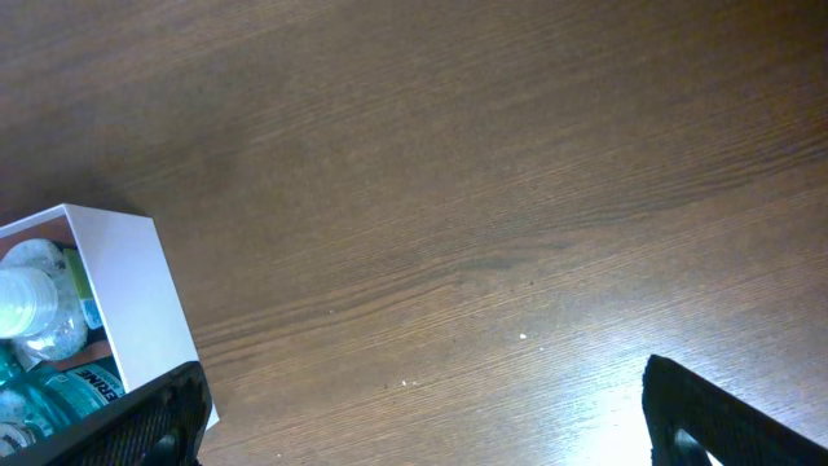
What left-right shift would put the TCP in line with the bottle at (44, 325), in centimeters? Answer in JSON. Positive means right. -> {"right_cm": -22.7}
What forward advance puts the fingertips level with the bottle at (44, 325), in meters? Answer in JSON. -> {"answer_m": 0.137}
